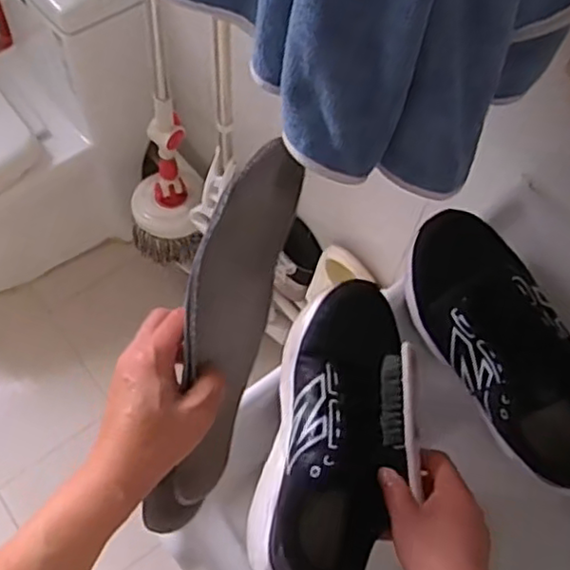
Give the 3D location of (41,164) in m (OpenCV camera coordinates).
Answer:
(-0.506, -0.249, 1.312)

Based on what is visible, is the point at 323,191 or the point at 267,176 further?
the point at 323,191

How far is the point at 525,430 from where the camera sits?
0.57 meters

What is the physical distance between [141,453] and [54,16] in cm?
98.0

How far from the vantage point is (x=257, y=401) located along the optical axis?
23.44 inches

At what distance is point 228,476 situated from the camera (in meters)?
0.58

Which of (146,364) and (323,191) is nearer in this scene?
(146,364)

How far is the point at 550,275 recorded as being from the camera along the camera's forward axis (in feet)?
2.12

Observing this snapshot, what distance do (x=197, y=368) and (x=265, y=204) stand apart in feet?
0.40

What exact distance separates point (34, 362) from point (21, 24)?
84.9 centimetres

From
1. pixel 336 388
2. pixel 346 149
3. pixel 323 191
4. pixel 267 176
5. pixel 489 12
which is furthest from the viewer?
pixel 323 191

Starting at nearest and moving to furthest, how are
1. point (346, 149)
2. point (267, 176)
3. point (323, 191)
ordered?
1. point (346, 149)
2. point (267, 176)
3. point (323, 191)

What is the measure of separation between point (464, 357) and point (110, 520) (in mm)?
352

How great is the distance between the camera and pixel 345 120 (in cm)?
38.3

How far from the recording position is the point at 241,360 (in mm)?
475

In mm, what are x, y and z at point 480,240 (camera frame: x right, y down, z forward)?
(175, -39, 607)

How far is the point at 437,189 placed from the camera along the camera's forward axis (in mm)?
424

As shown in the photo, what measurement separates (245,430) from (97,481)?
23.5 cm

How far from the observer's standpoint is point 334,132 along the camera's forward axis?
15.31 inches

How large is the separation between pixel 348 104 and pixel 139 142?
1.14 meters

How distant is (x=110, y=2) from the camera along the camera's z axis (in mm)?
1102

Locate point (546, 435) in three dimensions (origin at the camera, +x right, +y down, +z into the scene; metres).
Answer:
(0.218, 0.127, 0.564)

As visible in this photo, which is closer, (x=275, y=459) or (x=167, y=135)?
(x=275, y=459)
